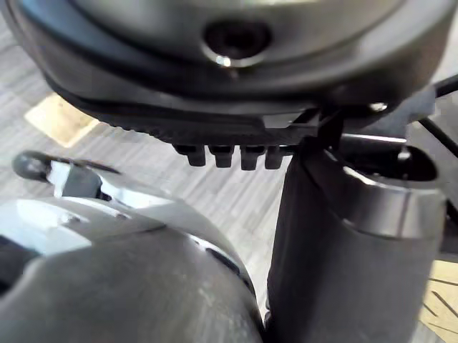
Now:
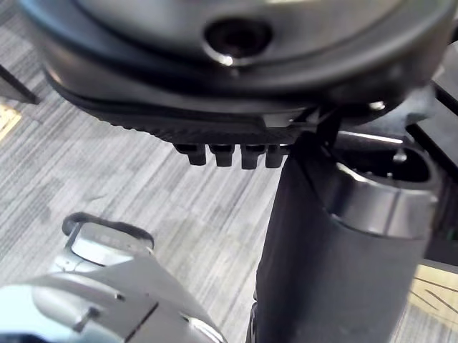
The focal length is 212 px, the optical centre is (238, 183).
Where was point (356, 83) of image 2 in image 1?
on the gripper
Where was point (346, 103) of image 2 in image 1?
on the gripper
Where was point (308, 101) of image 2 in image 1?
on the gripper
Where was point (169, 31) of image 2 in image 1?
moved
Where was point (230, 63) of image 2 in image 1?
moved
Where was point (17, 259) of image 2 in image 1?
hidden
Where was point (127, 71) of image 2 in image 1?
on the gripper
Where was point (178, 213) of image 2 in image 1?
[234, 220]
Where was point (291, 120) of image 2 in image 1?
on the gripper
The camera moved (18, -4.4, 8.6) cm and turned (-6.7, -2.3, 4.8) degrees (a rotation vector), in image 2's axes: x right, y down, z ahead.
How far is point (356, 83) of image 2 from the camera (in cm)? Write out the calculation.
Match in image 1: it moves with the camera, so can't triangulate
Estimated depth ≈ 4.5 cm
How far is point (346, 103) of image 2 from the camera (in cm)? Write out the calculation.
Match in image 1: it moves with the camera, so can't triangulate
Estimated depth ≈ 5.1 cm
